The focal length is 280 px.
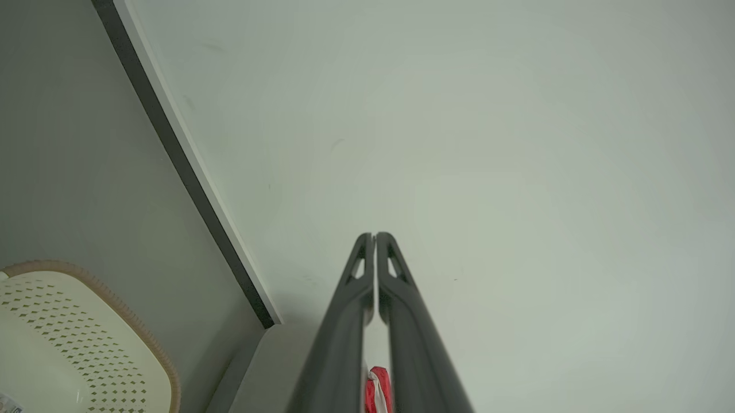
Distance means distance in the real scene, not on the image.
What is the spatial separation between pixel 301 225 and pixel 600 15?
2.251ft

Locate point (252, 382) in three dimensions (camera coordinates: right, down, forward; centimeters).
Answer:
(-24.4, 34.8, 58.7)

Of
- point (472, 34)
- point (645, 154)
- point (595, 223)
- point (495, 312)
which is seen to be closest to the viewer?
point (472, 34)

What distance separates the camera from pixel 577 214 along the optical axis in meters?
0.61

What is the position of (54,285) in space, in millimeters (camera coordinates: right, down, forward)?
(-346, 73, 291)

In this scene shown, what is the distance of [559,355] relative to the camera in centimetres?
85.1

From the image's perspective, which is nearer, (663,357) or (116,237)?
(116,237)

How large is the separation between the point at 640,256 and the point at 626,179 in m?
0.22

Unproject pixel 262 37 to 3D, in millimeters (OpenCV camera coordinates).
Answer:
(-184, -320, 482)

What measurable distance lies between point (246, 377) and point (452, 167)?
632 millimetres

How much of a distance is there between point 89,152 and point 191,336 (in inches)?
16.21

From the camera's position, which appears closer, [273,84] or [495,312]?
[273,84]

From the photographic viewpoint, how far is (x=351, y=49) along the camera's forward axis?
483 millimetres

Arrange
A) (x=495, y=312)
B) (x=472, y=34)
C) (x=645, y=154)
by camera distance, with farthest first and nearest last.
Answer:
1. (x=495, y=312)
2. (x=645, y=154)
3. (x=472, y=34)

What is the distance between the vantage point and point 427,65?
0.49 m

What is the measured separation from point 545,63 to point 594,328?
2.431 feet

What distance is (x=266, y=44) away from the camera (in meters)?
0.49

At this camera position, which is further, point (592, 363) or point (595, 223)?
point (592, 363)

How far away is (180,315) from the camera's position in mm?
586

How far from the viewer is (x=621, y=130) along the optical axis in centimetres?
51.1

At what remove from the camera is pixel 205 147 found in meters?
0.59

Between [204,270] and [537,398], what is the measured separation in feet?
3.87

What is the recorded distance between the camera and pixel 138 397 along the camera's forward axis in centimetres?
38.1
